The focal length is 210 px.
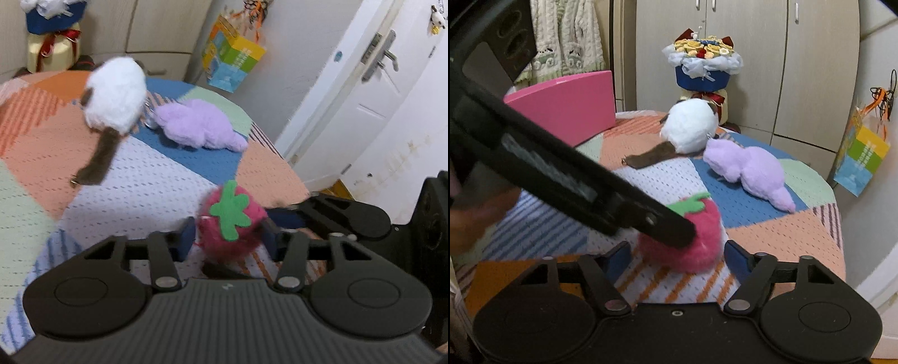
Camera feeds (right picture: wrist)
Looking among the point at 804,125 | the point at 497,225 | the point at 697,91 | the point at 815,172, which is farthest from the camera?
the point at 804,125

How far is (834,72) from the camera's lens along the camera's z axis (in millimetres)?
569

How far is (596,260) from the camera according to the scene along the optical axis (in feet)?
0.305

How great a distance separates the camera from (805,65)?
618 mm

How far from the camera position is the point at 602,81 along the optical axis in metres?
0.309

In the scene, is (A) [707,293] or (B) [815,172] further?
(B) [815,172]

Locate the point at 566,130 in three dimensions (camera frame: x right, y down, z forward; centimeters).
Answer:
(-17.1, -10.4, 28.3)

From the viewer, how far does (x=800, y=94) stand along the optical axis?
0.699m

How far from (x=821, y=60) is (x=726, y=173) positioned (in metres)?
0.851

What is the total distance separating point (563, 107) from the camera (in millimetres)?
260

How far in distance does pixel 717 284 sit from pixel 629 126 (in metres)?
0.341

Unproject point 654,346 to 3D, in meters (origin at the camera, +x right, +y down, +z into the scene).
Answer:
(-0.005, 0.037, 0.042)

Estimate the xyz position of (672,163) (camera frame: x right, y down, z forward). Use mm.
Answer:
(-5, -42, 261)

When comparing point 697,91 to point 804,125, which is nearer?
point 697,91

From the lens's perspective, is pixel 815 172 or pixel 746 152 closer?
pixel 746 152

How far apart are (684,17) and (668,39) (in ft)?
0.451

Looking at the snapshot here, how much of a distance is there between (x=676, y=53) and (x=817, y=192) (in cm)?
60.6

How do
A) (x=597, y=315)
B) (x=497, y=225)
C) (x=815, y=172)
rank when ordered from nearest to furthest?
(x=597, y=315) → (x=497, y=225) → (x=815, y=172)

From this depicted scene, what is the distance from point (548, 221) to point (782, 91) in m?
0.935

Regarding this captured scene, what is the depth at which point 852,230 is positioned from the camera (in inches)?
19.67

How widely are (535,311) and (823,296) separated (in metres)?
0.093

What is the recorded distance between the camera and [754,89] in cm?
77.7

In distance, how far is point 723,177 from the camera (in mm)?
241
